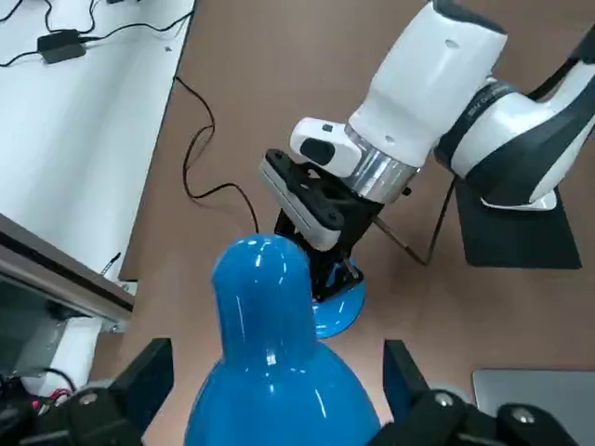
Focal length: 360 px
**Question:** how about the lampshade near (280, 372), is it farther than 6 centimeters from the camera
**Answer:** yes

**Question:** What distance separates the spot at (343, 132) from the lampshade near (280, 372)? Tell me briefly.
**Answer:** It comes to 26.8 centimeters.

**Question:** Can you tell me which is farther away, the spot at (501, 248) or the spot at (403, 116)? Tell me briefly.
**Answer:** Looks like the spot at (501, 248).

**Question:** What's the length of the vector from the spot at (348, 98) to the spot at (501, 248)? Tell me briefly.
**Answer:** The distance is about 37.9 centimeters.

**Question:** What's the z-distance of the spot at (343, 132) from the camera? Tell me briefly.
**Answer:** 35.8 centimeters or so.

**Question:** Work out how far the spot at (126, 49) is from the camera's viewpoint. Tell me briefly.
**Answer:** It's roughly 80.4 centimeters from the lens.

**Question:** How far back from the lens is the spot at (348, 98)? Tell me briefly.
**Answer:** I'd estimate 68.7 centimeters.

